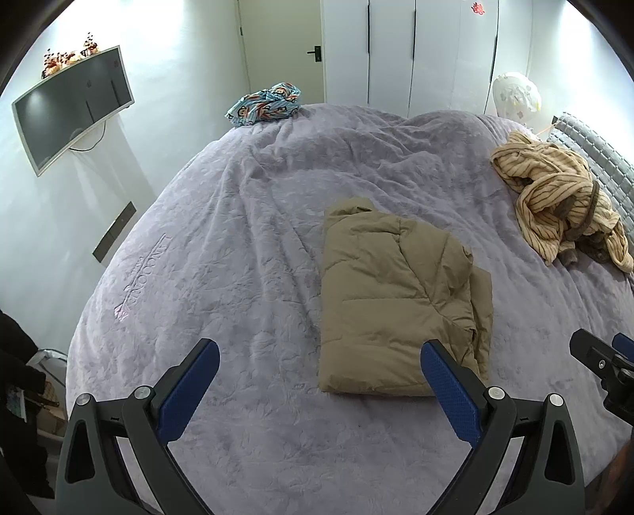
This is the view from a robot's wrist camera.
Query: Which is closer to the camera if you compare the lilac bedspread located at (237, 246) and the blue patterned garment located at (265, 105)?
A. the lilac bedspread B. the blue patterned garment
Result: A. the lilac bedspread
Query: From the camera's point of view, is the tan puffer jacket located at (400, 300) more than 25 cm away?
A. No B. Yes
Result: B. Yes
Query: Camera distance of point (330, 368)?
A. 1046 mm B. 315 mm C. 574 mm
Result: B. 315 mm
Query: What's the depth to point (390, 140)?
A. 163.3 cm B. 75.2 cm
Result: B. 75.2 cm
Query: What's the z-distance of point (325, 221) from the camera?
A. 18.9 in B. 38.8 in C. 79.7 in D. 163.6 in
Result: A. 18.9 in
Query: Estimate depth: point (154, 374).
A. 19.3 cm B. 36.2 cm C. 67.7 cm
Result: B. 36.2 cm
